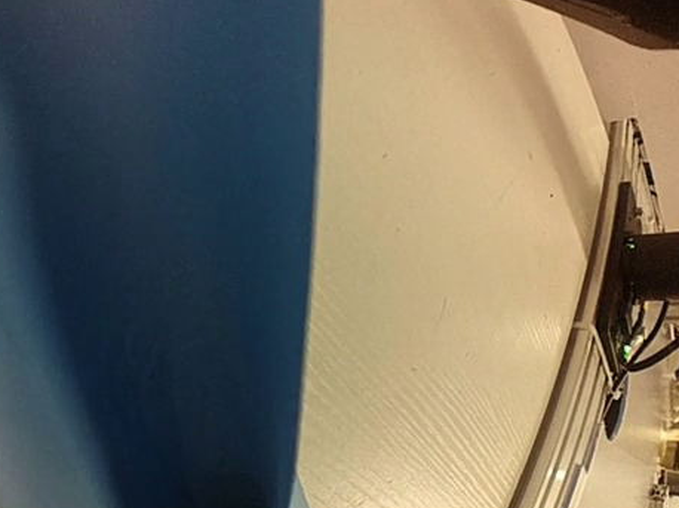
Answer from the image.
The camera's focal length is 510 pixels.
Going straight from pixel [352, 437] to the paper @ [67, 265] covers 12.1 cm.
Going straight from pixel [369, 15] to pixel [352, 30] covers 1.8 cm.
Going straight from pixel [211, 132] to pixel [313, 378] covers 8.9 cm.
Going straight from pixel [561, 6] to pixel [355, 298] covers 13.2 cm.
Comparing how far pixel [355, 298] and the paper @ [67, 265] are from the camera, the farther is pixel [355, 298].
Of pixel [561, 6] and pixel [211, 132], the one farther from the camera is pixel [211, 132].
Comparing pixel [352, 437] and pixel [369, 15], the smaller distance from the camera belongs to pixel [352, 437].
